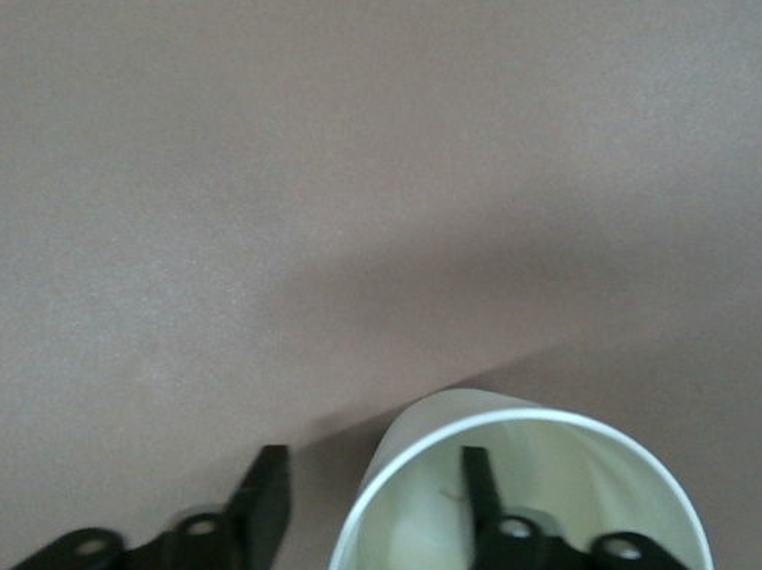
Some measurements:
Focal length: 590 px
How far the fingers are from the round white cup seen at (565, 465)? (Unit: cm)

5.9 cm in a straight line.

